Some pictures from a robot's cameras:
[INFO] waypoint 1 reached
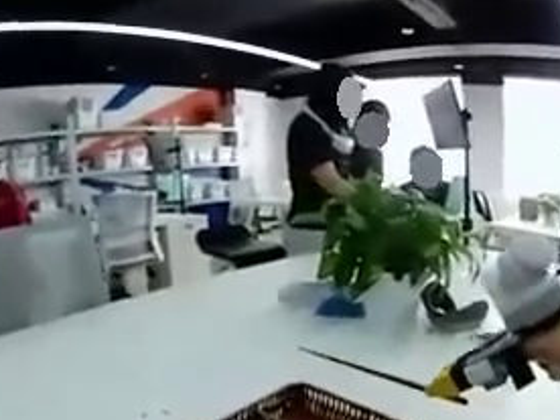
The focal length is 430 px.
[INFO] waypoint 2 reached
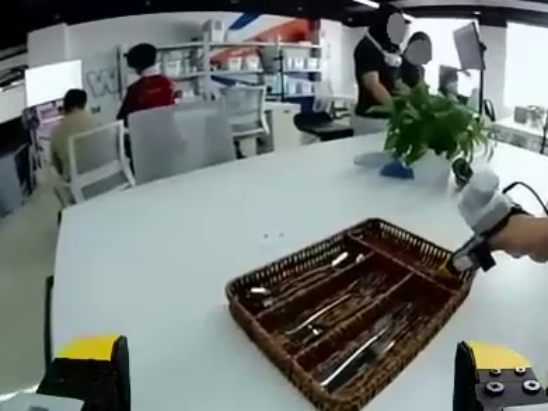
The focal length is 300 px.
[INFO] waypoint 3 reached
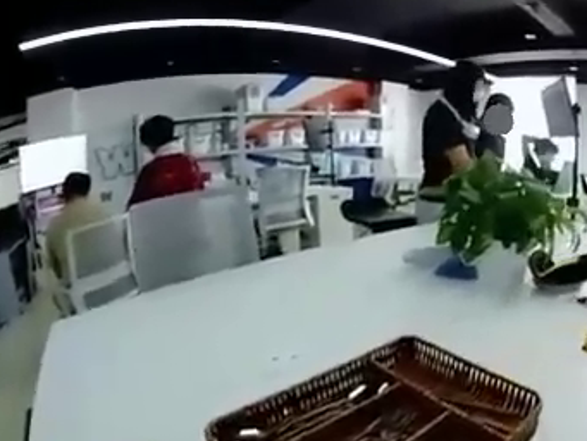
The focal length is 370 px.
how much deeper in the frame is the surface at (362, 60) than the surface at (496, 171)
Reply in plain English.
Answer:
The surface at (362, 60) sits 14.1 feet further back.
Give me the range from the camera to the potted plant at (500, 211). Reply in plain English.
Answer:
Around 2.4 feet.
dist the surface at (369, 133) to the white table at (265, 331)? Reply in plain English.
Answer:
Roughly 16.1 feet.
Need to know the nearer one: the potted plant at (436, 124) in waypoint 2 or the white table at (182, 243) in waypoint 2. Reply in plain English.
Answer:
The white table sits closer.
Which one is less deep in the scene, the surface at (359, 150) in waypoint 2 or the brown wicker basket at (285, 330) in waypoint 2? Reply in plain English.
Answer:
It looks like the brown wicker basket at (285, 330) in waypoint 2 is nearer.
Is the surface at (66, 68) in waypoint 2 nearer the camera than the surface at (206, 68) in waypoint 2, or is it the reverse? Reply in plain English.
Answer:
The surface at (66, 68) in waypoint 2.
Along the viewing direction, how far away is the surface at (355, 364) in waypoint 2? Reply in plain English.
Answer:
1.1 feet or so.
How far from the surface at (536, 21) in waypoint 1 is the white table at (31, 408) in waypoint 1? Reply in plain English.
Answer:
roughly 16.8 feet
